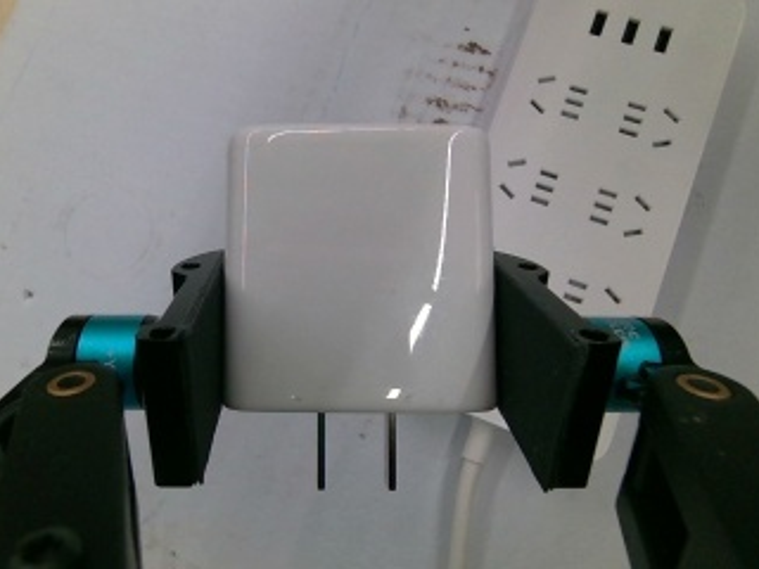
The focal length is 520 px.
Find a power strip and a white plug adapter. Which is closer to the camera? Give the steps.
Power strip: at (606, 107), depth ≈ 22.4 cm
White plug adapter: at (359, 254), depth ≈ 9.1 cm
Compare the depths: 9.1 < 22.4
Closer to the camera: white plug adapter
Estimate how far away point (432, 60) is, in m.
0.271
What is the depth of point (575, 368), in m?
0.070
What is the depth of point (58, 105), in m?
0.294
